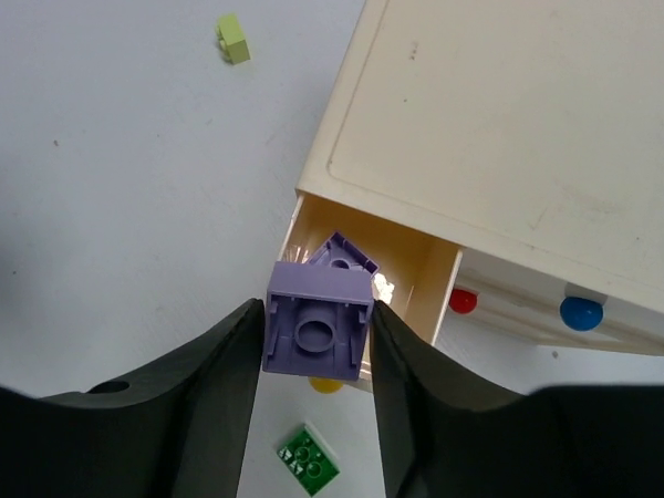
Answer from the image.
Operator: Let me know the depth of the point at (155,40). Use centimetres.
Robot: 45.8
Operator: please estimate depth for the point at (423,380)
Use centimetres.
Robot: 8.0
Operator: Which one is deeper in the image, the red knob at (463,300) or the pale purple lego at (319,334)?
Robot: red knob
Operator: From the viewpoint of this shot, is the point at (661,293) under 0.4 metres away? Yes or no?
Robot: Yes.
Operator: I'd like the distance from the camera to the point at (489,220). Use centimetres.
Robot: 18.1
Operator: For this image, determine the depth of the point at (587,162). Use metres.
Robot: 0.187
